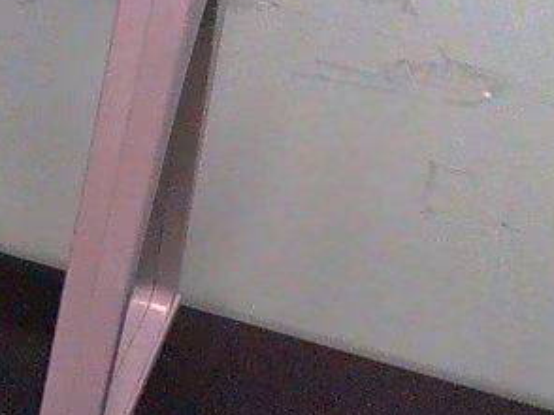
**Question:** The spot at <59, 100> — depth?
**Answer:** roughly 376 millimeters

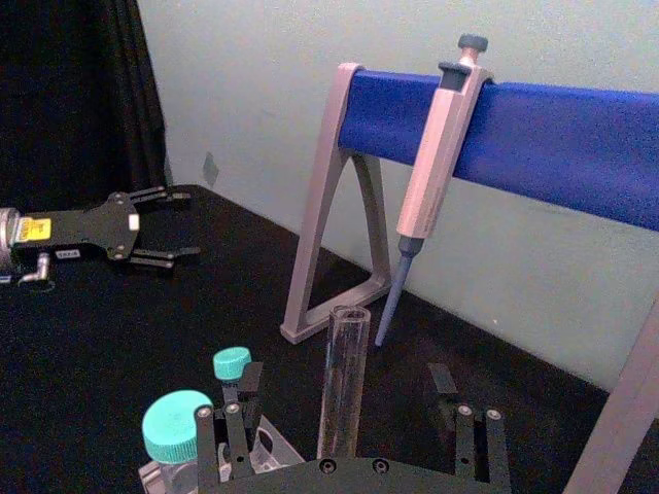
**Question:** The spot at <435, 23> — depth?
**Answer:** roughly 390 millimeters

